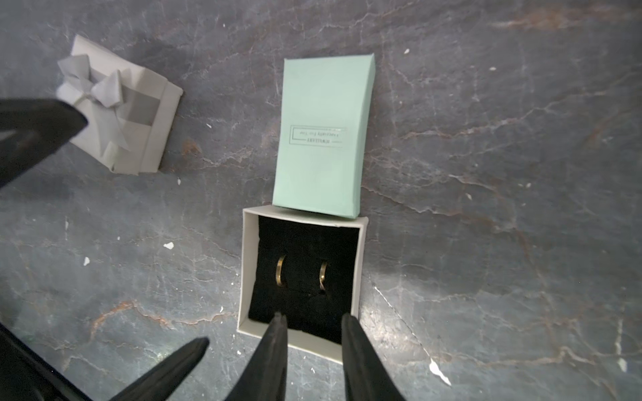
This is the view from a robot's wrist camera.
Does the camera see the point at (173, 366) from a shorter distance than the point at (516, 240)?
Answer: Yes.
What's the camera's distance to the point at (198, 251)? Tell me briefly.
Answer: Roughly 190 millimetres.
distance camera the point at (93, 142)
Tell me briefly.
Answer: Roughly 164 millimetres.
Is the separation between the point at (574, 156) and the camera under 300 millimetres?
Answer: Yes.
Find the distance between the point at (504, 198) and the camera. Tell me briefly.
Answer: Maybe 124 millimetres.
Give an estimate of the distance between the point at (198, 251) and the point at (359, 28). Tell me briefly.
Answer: Around 196 millimetres.
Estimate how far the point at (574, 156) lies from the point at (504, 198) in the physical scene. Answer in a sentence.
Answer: It comes to 35 millimetres.
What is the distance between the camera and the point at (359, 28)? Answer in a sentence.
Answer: It's 143 millimetres away.
